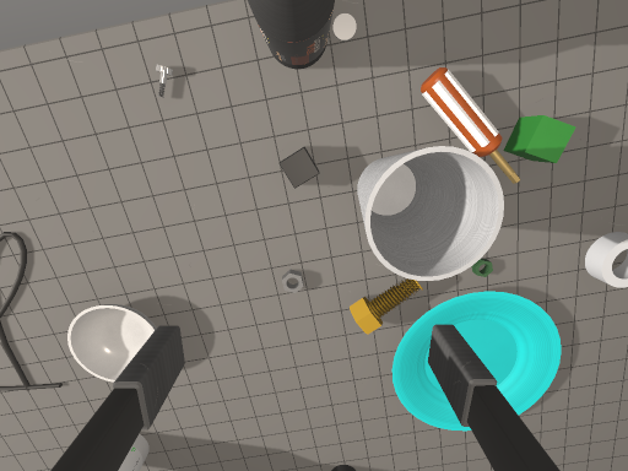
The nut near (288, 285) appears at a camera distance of 31 cm.
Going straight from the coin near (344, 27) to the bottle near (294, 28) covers 10 cm.
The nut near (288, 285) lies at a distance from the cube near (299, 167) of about 12 cm.
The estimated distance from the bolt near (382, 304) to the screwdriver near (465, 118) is 18 cm.
